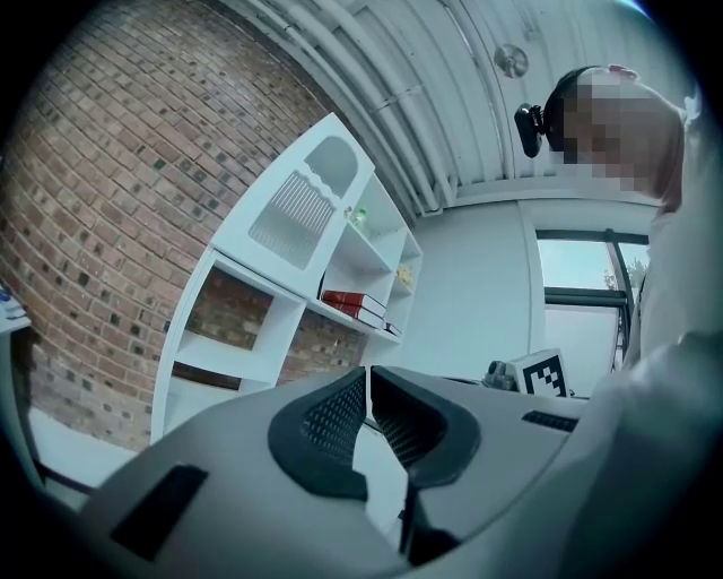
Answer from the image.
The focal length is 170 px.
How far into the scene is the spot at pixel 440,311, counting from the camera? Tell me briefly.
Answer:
The depth is 1226 mm.
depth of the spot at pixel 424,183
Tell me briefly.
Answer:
Roughly 1259 mm.
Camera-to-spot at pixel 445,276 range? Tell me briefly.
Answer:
1322 mm from the camera.
